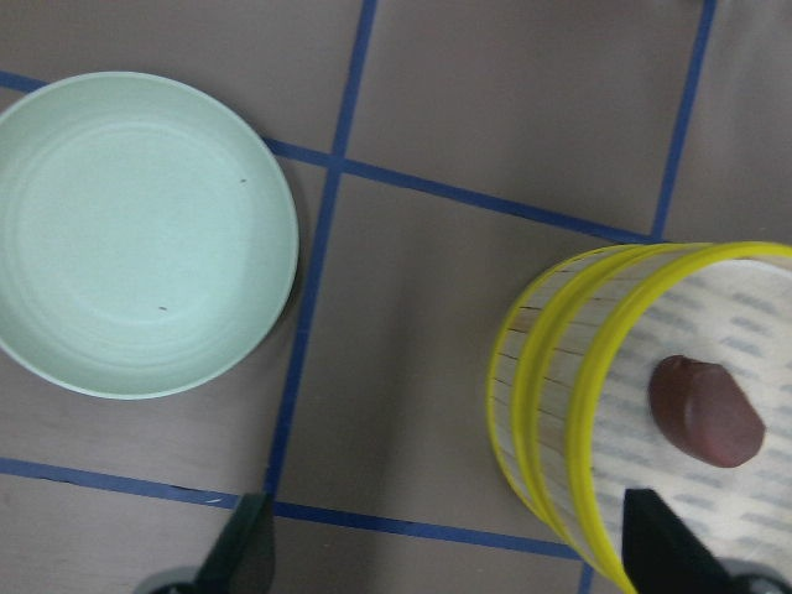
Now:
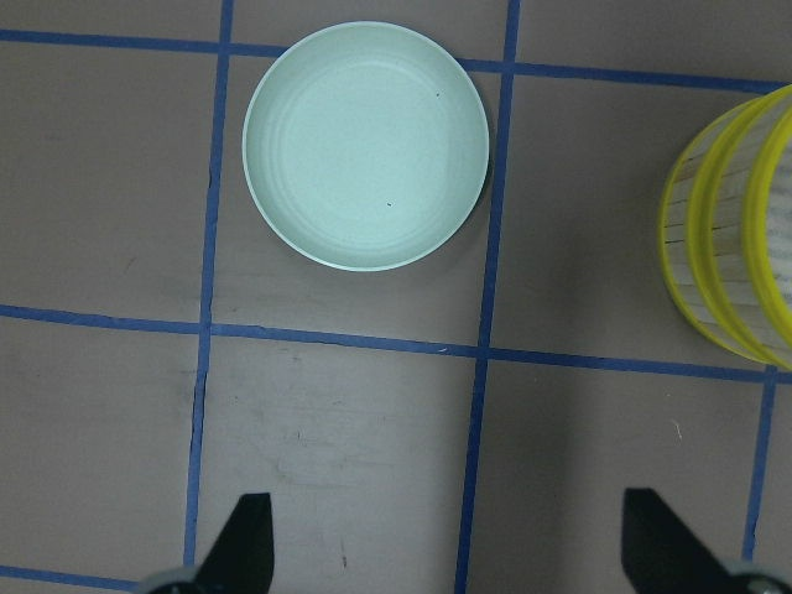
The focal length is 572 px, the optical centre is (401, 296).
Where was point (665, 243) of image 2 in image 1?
[492, 397]
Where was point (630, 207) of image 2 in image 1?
[460, 346]
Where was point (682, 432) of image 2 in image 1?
out of view
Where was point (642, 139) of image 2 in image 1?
[482, 270]
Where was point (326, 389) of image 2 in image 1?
[47, 543]
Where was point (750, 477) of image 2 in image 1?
out of view
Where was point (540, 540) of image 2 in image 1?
out of view
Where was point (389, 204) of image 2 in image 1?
[164, 310]
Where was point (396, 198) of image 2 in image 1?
[175, 303]
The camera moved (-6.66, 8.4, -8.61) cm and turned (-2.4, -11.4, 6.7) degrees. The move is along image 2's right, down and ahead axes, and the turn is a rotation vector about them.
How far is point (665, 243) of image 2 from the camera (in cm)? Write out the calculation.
In image 1: (492, 397)
Lens distortion: small
Corrected for the turn = (492, 397) rotated by (2.4, 11.4, -6.7) degrees = (624, 359)
Parallax in y = 359 - 243 = 116 px
Pixels from centre = 359 - 296 = 63 px
Depth = (focal length * move down - pixels from centre * move ahead) / parallax = (572 * 8.4 - 63 * (-8.61)) / 116 = (4804.8 - (-542.43)) / 116 = 5347.23 / 116 = 46.1 cm
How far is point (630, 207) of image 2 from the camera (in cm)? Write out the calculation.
In image 1: (460, 346)
Lens distortion: small
Corrected for the turn = (460, 346) rotated by (2.4, 11.4, -6.7) degrees = (583, 309)
Parallax in y = 309 - 207 = 102 px
Pixels from centre = 309 - 296 = 13 px
Depth = (focal length * move down - pixels from centre * move ahead) / parallax = (572 * 8.4 - 13 * (-8.61)) / 102 = (4804.8 - (-111.93)) / 102 = 4916.73 / 102 = 48.2 cm
